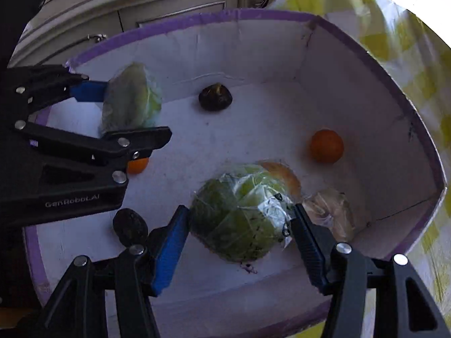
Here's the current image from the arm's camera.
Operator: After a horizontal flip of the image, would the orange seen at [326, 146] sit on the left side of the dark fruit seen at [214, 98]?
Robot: yes
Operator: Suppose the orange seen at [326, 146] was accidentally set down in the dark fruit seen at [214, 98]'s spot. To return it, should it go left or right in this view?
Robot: right
